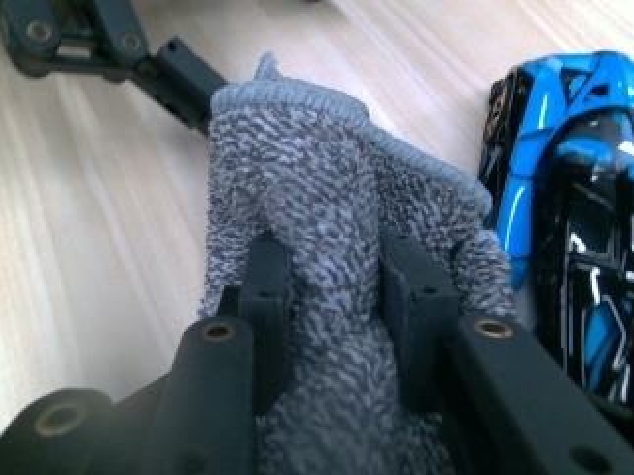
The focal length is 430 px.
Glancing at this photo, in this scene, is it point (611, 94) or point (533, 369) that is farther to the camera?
point (611, 94)

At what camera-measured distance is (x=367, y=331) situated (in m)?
0.08

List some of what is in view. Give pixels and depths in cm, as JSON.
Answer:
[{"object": "blue toy car", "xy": [609, 216], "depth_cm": 11.3}, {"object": "bunched grey cloth", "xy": [317, 228], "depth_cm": 8.4}]

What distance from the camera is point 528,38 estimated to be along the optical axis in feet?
0.57

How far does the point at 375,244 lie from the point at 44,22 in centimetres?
10.1

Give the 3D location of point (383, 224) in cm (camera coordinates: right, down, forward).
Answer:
(1.5, -0.3, 9.9)

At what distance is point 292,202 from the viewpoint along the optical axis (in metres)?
0.09

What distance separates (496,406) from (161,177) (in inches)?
5.22

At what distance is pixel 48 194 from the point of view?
0.15m

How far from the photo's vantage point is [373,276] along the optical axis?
0.09 metres

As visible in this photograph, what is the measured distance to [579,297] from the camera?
0.11m

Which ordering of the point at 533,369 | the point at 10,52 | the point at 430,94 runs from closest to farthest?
the point at 533,369, the point at 10,52, the point at 430,94

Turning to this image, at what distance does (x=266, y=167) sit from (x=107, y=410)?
53 mm

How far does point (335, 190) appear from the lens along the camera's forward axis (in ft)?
0.28

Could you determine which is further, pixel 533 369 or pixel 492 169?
pixel 492 169

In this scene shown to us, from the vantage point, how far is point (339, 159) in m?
0.09

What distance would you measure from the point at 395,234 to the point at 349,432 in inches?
1.66

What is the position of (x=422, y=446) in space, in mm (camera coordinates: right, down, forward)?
(18, 36, 75)
